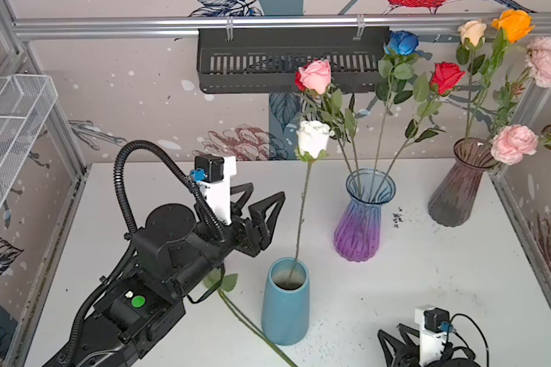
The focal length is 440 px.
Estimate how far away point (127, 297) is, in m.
0.52
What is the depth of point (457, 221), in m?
1.08
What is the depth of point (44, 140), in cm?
114.0
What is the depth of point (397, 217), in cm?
113.3
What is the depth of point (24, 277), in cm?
102.6
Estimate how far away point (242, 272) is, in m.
1.02
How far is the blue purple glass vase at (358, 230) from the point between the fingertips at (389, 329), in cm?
33.4
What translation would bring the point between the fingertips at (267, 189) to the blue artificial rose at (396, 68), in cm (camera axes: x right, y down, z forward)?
24.9, -24.0, 18.5
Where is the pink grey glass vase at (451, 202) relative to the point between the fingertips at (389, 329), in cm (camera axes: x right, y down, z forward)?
22.6, -23.3, 26.6
